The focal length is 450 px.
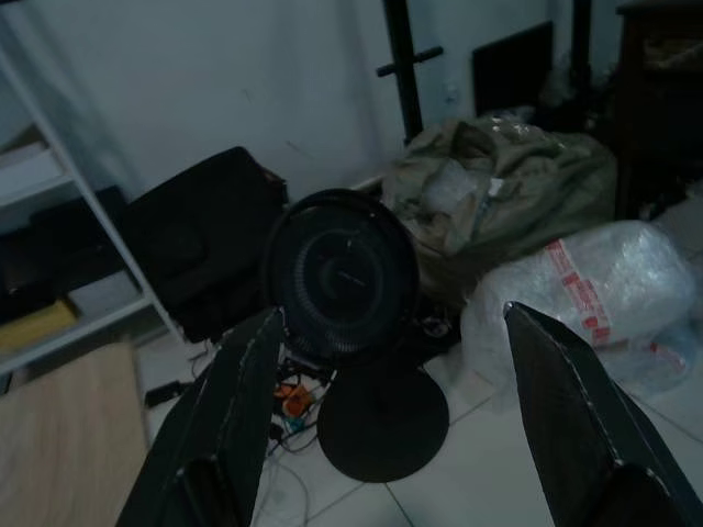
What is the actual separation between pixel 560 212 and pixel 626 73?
365 mm

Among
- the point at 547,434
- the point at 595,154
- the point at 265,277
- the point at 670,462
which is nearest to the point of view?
the point at 670,462

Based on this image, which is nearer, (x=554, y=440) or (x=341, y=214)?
(x=554, y=440)

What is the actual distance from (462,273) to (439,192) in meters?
0.206

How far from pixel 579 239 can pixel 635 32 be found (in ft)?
1.557

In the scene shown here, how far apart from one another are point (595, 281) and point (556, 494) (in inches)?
37.49

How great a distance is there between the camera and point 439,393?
43.59 inches

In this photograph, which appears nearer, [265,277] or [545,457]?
[545,457]

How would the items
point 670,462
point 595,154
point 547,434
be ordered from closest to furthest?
point 670,462 → point 547,434 → point 595,154

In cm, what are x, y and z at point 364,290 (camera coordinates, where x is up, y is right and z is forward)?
(-5.5, 1.5, 85.2)

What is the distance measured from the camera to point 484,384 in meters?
1.149

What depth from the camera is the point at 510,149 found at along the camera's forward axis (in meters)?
1.088

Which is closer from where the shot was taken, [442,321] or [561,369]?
[561,369]

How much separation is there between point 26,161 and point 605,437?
1.533m

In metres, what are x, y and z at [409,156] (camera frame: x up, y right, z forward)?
(0.272, 0.137, 1.160)

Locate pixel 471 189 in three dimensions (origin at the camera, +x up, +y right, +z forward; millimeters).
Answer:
(177, 284, 1104)

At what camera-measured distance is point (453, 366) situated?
1204mm

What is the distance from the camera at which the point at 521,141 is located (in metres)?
1.170

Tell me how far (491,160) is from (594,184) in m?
0.245

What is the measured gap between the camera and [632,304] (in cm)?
88.4

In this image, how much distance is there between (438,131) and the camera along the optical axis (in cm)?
115.8

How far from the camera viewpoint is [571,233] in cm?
105.2

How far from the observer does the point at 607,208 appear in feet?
3.599
